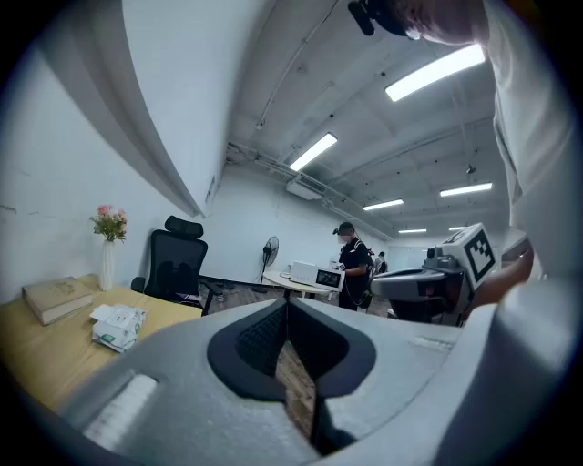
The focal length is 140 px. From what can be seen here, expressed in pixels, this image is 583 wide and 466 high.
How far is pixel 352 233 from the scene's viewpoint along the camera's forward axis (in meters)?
1.61

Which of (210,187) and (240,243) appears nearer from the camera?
(210,187)

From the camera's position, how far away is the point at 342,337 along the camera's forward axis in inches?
2.03

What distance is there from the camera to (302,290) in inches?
53.47

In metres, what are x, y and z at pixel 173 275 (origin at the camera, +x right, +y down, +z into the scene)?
(-1.015, 0.400, 0.970)

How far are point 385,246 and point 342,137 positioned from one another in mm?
5282

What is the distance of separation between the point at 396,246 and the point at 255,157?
645.2cm

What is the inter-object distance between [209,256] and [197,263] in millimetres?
2210

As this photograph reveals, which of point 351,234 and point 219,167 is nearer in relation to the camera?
point 351,234

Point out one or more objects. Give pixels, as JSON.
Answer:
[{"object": "pack", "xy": [117, 326]}]

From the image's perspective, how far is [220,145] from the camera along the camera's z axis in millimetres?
2006

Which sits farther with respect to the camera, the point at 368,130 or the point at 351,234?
the point at 368,130

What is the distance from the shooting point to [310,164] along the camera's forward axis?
330.5 cm

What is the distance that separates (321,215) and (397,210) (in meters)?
3.23

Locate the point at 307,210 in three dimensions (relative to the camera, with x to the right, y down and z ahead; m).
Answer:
(0.590, -0.620, 4.310)

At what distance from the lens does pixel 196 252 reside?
117.4 centimetres

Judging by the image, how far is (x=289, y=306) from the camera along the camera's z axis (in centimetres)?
9.6

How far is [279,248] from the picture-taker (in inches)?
150.40
